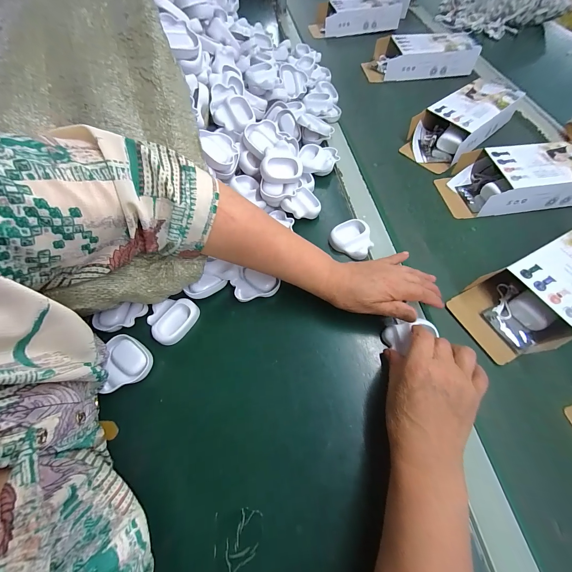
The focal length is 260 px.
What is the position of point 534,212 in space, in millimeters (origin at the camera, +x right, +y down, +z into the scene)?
(395, -117, 420)

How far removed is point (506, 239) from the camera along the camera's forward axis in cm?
39.4

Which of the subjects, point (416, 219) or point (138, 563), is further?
point (416, 219)

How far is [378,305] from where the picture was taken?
0.989 ft

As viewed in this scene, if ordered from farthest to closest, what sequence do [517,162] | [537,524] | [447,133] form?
[447,133]
[517,162]
[537,524]

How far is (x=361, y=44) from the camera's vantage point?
0.705 metres

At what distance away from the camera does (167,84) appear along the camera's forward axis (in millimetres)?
330

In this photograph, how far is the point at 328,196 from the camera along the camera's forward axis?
0.469 meters

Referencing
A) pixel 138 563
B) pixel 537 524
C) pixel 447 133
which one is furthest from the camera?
pixel 447 133

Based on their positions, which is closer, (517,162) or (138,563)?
(138,563)

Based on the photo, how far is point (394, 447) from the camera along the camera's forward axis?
23.8 cm

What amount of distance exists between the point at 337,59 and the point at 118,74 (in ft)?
1.989

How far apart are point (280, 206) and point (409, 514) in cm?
38.5

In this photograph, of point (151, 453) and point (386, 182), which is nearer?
point (151, 453)

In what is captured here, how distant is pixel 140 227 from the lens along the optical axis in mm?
249

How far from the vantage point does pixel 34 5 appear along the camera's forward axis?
1.068 feet

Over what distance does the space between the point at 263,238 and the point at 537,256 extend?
1.102ft

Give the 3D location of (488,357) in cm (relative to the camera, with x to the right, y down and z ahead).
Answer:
(24.5, 8.7, 32.1)

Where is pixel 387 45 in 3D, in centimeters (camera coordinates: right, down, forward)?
(24.4, -57.5, 63.2)

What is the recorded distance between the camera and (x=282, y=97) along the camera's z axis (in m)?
0.520

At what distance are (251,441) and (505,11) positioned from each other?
3.956 ft

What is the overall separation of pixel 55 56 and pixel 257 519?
0.541 m

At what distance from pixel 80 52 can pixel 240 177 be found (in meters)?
0.224
